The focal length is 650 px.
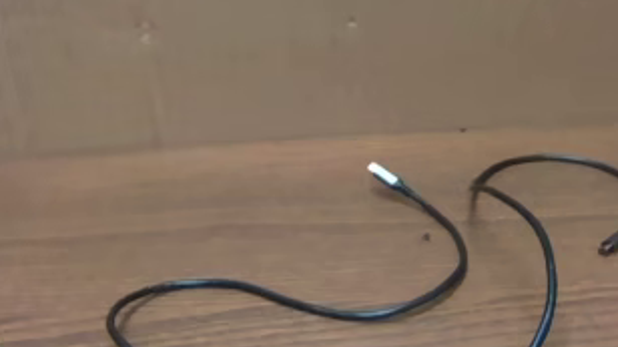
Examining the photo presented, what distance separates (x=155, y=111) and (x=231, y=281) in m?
0.26

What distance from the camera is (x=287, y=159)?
1.975 feet

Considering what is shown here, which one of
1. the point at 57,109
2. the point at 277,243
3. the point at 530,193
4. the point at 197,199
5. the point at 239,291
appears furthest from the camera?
the point at 57,109

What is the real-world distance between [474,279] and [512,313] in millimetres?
39

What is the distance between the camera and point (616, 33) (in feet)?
1.91

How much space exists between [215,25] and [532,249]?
34.0cm

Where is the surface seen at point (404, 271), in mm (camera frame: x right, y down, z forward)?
(63, 64, 433)

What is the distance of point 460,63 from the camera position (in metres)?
0.60

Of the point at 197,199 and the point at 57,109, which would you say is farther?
the point at 57,109

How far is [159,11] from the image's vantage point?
0.59 m

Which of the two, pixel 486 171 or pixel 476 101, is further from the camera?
pixel 476 101

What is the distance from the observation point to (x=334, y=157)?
0.59 metres

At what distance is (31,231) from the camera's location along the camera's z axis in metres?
0.52

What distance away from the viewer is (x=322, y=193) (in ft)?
1.76

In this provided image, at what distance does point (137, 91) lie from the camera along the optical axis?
627 millimetres

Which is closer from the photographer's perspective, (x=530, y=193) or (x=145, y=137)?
(x=530, y=193)

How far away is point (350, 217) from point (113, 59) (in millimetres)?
282

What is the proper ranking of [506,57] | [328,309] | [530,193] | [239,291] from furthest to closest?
[506,57] → [530,193] → [239,291] → [328,309]

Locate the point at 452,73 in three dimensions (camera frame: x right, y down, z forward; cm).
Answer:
(13.5, -9.5, 60.7)

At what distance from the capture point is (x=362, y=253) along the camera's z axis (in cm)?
45.6

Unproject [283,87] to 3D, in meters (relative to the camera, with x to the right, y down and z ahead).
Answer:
(-0.023, -0.083, 0.620)

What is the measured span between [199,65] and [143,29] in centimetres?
6.1

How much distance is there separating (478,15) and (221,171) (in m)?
0.27
